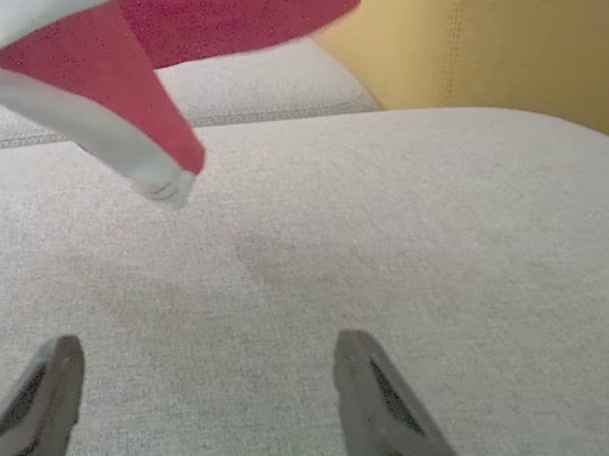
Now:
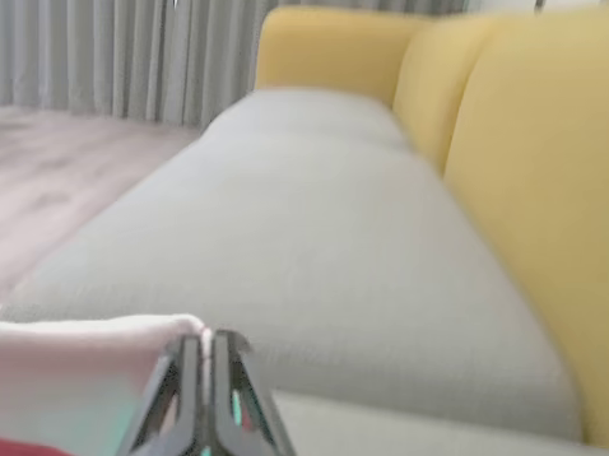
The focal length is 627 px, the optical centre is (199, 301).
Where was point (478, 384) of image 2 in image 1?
[302, 106]
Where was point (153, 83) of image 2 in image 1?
out of view
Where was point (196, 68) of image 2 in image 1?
out of view
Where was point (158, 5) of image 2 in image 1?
out of view
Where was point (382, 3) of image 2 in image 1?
out of view
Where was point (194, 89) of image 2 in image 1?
out of view
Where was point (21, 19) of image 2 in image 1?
out of view
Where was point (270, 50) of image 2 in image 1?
out of view
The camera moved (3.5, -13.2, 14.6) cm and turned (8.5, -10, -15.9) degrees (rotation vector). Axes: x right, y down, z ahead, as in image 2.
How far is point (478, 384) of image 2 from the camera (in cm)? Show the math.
Same point in image 1: (302, 106)
Lens distortion: small
Corrected for the turn = (302, 106) rotated by (-8.5, 10, 15.9) degrees = (451, 247)
Parallax in y = 247 − 384 = -137 px
Pixels from centre = 247 − 301 = -54 px
Depth = (focal length × move down − pixels from centre × move ahead) / parallax = (627 × (-13.2) − (-54) × 14.6) / (-137) = (-8276.4 − (-788.4)) / (-137) = -7488 / (-137) = 54.7 cm
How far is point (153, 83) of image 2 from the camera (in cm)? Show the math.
Same point in image 1: out of view, so can't triangulate
Estimated depth ≈ 368.7 cm
